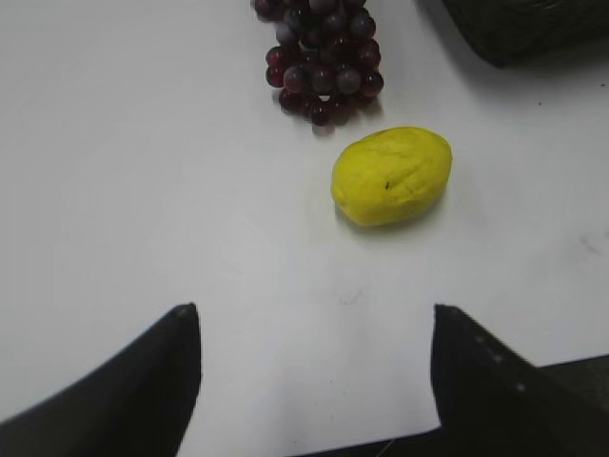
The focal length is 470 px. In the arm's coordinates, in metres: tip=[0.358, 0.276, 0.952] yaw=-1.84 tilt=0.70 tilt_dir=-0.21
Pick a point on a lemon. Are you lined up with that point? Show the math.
Lemon: pixel (392, 173)
Going straight down, the gripper lands at: (322, 365)
Gap right in the picture ~ 0.040 m
Gap up in the picture ~ 0.102 m
Picture right, in the arm's axes = (cos(yaw), sin(yaw)) = (cos(-1.84), sin(-1.84)) = (-0.266, -0.964)
Picture up, in the arm's axes = (-sin(yaw), cos(yaw)) = (0.964, -0.266)
Move = gap right * picture right + gap up * picture up = 0.040 * (-0.266, -0.964) + 0.102 * (0.964, -0.266) = (0.088, -0.066) m
New position = tip + move = (0.358, 0.276) + (0.088, -0.066) = (0.446, 0.210) m
Distance to move = sqrt(0.088**2 + (-0.066)**2) = 0.110 m
Lined up (within 0.02 m)? 0.110 >= 0.02, so no
